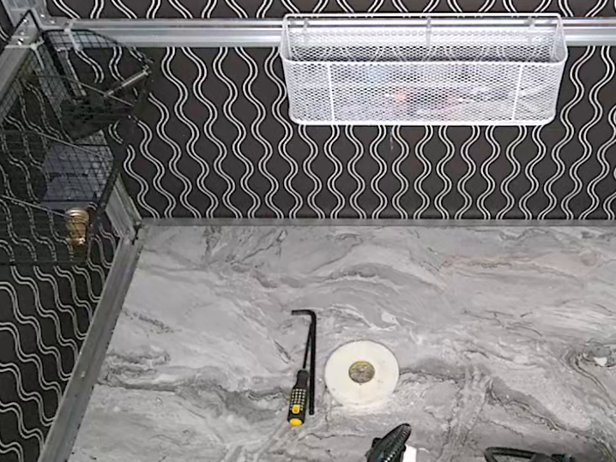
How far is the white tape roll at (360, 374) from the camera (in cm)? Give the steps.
Real size ≈ 11.3 cm
Endpoints: (336, 349), (385, 398)
Size in pixels = sqrt((385 - 336)^2 + (398 - 349)^2) = 69 px
Focal length ≈ 640 px
Distance from the camera = focal length * real size / size in pixels = 640 * 11.3 / 69 = 104.8 cm
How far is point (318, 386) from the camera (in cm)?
100.5
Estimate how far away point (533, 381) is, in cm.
100.9
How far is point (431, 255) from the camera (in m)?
1.18
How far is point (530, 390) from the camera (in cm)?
99.9
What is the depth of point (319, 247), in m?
1.20
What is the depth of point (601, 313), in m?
1.10
